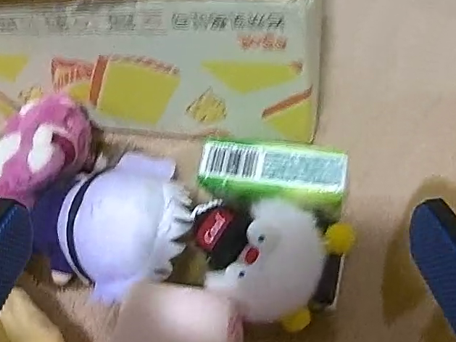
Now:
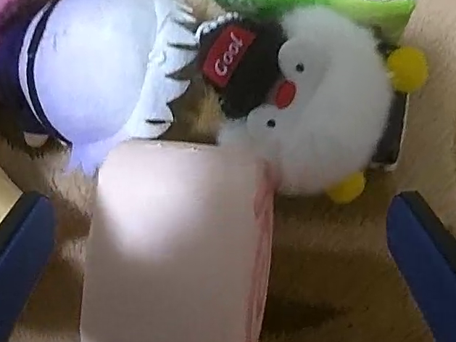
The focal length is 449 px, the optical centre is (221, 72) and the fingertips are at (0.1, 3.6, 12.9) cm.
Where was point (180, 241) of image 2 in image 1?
out of view
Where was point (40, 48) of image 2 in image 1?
[79, 213]
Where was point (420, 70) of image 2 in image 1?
[348, 239]
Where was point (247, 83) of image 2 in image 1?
[226, 247]
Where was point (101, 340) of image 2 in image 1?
out of view
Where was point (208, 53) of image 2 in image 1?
[200, 226]
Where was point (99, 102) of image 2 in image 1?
[121, 255]
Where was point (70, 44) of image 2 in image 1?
[102, 213]
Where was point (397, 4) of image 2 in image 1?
[331, 195]
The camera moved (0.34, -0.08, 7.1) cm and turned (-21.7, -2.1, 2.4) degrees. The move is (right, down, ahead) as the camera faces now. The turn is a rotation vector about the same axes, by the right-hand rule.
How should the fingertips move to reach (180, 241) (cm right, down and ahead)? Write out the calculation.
Same point in image 1: out of view, so can't triangulate
Depth ≈ 12.1 cm
Right of the camera ≈ -1.2 cm
Down from the camera ≈ 4.8 cm
Offset = (right, down, depth) − fingertips = (-1.2, 4.8, 12.1) − (0.1, 3.6, 12.9) = (-1.3, 1.2, -0.8) cm
Between the fingers? yes
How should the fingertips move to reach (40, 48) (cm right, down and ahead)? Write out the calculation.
Same point in image 1: (79, 213)
Lens distortion: noticeable, but triangulation still works here
With the camera's turn undone = (79, 213) rotated by (21.7, 2.1, -2.4) degrees = (105, 43)
Parallax in x = 105 − 40 = 65 px
Pixels from centre = 105 − 221 = -116 px
Depth = (focal length × move right − pixels from centre × move ahead) / parallax = (449 × 0.34 − (-116) × 7.1) / 65 = (152.66 − (-823.6)) / 65 = 976.26 / 65 = 15.0 cm
Right of the camera ≈ -6.4 cm
Down from the camera ≈ -0.9 cm
Offset = (right, down, depth) − fingertips = (-6.4, -0.9, 15.0) − (0.1, 3.6, 12.9) = (-6.5, -4.5, 2.1) cm
Between the fingers? no
